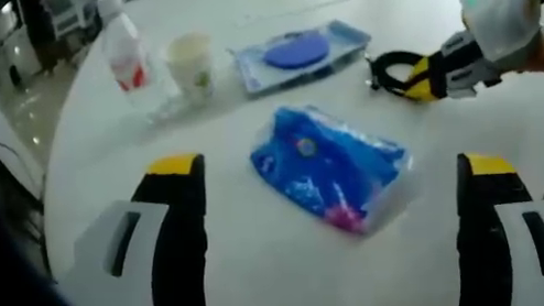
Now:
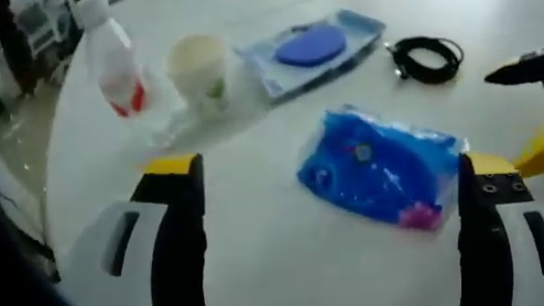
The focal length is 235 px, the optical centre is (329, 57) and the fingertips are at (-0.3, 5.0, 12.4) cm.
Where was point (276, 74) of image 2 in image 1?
[260, 73]
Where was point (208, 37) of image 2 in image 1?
[202, 35]
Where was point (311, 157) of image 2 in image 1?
[263, 145]
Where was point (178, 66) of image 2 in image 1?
[174, 57]
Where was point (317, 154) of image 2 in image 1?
[269, 143]
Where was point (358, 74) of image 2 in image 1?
[334, 80]
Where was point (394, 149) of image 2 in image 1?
[335, 149]
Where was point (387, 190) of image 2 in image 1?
[324, 188]
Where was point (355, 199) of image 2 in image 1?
[294, 191]
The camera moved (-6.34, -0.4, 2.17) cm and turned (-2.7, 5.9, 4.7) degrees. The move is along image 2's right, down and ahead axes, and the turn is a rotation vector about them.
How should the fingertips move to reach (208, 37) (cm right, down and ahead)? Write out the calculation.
Same point in image 1: (202, 35)
Lens distortion: too large to triangulate
Estimated depth ≈ 23.0 cm
Right of the camera ≈ -13.2 cm
Down from the camera ≈ -2.1 cm
Offset = (right, down, depth) - fingertips = (-13.2, -2.1, 23.0) - (-0.3, 5.0, 12.4) = (-12.9, -7.1, 10.6) cm
Between the fingers? no
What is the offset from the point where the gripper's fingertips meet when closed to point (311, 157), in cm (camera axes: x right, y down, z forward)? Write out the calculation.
Same point in image 1: (263, 145)
Lens distortion: small
Without the rotation = (263, 145) rotated by (2.7, -5.9, -4.7) degrees = (245, 141)
Parallax in x = 245 - 311 = -66 px
Pixels from centre = 245 - 329 = -84 px
Depth = (focal length × move right - pixels from centre × move ahead) / parallax = (235 × (-6.34) - (-84) × 2.17) / (-66) = (-1489.9 - (-182.28)) / (-66) = -1307.62 / (-66) = 19.8 cm
Right of the camera ≈ -1.6 cm
Down from the camera ≈ 9.0 cm
Offset = (right, down, depth) - fingertips = (-1.6, 9.0, 19.8) - (-0.3, 5.0, 12.4) = (-1.3, 4.0, 7.4) cm
Between the fingers? no
